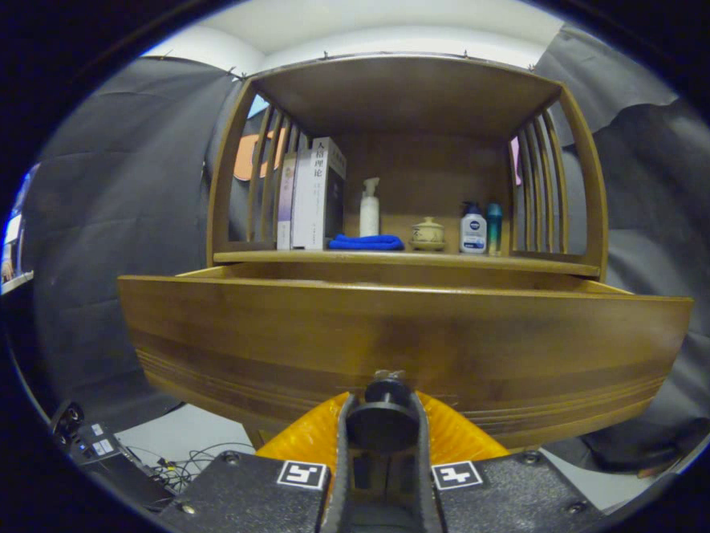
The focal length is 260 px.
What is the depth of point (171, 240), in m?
0.796
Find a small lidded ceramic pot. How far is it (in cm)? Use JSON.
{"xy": [427, 233], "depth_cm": 53.3}
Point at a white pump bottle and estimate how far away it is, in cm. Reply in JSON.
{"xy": [369, 208], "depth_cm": 56.5}
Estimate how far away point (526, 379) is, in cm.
13.7
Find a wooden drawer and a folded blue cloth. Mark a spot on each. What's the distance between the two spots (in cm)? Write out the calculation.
Wooden drawer: pixel (404, 337), depth ≈ 13.8 cm
Folded blue cloth: pixel (366, 242), depth ≈ 48.4 cm
Difference in the image plane ≈ 14.7 cm
Depth difference = 48.4 − 13.8 = 34.6 cm
Total distance = √(difference in the image plane² + depth difference²) = √(14.7² + 34.6²) = 37.6 cm
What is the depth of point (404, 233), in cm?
61.5
